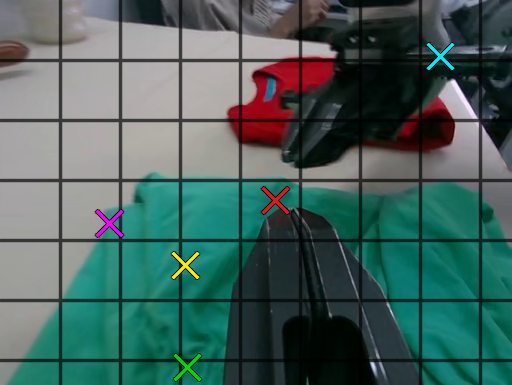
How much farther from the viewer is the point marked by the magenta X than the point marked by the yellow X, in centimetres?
5 centimetres
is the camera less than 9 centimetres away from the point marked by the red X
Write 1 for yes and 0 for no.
0
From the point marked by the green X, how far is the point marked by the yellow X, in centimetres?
5 centimetres
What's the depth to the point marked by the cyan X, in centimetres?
16 centimetres
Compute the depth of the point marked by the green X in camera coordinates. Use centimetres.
13 centimetres
